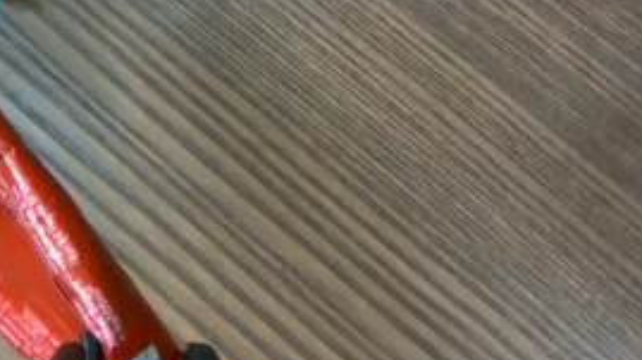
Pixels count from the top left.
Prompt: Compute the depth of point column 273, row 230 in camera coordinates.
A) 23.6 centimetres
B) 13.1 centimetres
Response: A) 23.6 centimetres

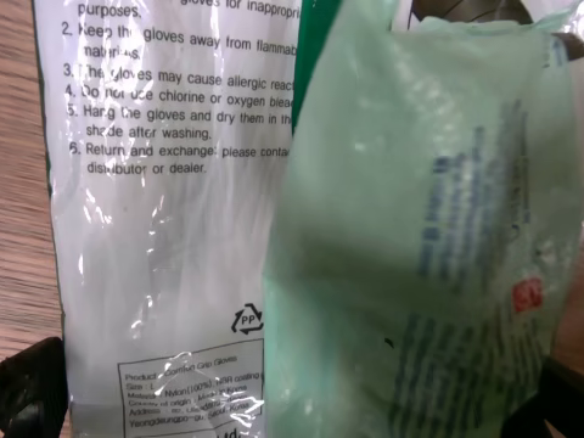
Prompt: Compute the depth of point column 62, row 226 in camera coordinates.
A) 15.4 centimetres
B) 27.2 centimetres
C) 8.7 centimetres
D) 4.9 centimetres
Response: C) 8.7 centimetres

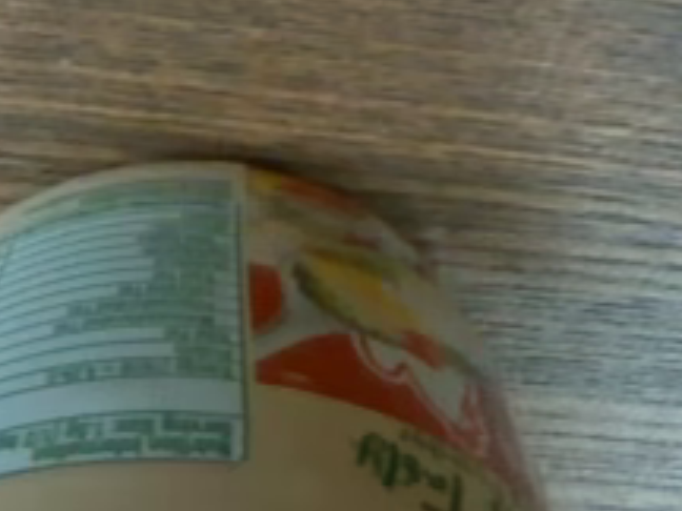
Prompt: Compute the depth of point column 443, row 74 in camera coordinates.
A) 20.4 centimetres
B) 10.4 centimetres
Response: B) 10.4 centimetres

